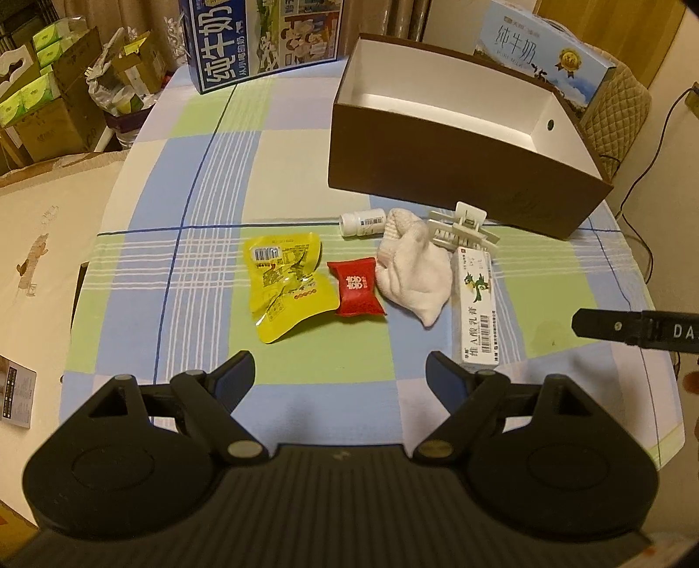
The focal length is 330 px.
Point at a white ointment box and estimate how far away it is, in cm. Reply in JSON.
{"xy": [478, 306], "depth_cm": 29.2}
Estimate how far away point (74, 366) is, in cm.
24.6
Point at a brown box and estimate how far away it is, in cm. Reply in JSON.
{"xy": [459, 174], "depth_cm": 32.7}
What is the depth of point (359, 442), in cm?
24.8
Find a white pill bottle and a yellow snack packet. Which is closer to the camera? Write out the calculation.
White pill bottle: at (362, 221), depth ≈ 33.6 cm
Yellow snack packet: at (286, 284), depth ≈ 29.3 cm
Compare the depths: 29.3 < 33.6
Answer: yellow snack packet
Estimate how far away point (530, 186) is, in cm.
31.5
